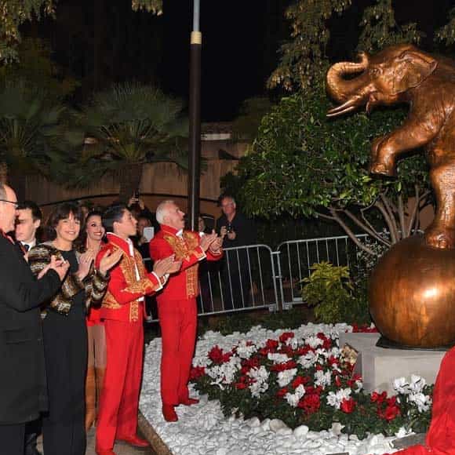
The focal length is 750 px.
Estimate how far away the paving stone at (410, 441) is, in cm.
541.0
